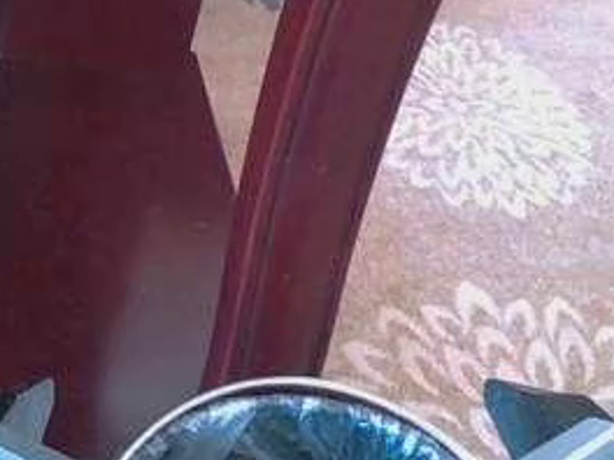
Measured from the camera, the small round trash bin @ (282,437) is 462 millimeters away.
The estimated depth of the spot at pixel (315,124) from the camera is 474 millimeters.
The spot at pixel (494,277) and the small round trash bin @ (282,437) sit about 489 millimeters from each other.
